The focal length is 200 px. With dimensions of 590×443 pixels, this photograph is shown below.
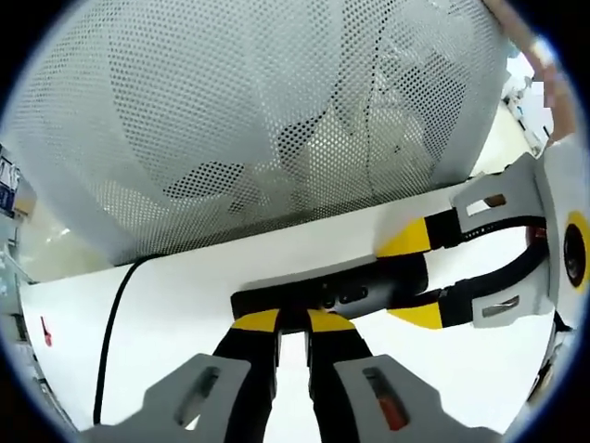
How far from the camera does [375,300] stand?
12.9cm

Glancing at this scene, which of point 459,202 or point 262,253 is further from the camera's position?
point 262,253

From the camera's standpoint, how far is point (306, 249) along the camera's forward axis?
150 millimetres

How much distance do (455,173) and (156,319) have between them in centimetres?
35.6

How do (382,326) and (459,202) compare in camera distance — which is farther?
(382,326)

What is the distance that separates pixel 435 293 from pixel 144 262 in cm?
25.2

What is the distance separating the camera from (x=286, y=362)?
0.13 metres

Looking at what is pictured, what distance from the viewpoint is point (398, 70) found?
8.9cm

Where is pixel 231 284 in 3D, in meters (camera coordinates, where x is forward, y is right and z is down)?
(0.144, -0.050, 0.050)

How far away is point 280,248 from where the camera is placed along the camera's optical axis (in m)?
0.15

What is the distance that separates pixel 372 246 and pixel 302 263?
58 mm

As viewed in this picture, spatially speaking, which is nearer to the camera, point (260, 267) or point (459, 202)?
point (459, 202)

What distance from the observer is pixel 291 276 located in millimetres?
145

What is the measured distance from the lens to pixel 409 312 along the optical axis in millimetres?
112

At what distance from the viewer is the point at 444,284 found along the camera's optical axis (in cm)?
13.8

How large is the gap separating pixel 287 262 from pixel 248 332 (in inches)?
2.87

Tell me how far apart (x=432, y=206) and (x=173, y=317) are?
0.27 metres

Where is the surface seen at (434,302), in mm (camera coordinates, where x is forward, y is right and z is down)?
(96, 92, 53)

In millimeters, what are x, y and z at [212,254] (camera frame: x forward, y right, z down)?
(150, -68, 27)

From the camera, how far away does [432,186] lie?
175 mm

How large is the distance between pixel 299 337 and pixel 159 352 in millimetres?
146
